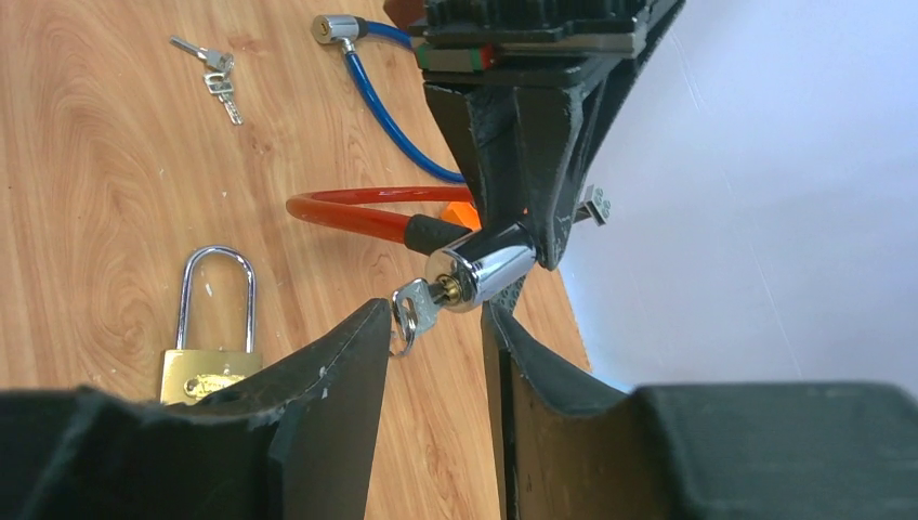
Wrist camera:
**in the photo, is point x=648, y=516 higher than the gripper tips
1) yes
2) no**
2)

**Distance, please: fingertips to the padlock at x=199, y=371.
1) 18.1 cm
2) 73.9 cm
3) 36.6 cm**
1)

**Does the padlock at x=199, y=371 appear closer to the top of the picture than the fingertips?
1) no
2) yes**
1)

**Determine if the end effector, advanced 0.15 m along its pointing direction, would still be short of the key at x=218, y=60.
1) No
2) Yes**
2)

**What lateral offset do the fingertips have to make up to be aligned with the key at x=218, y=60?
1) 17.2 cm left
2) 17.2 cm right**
1)

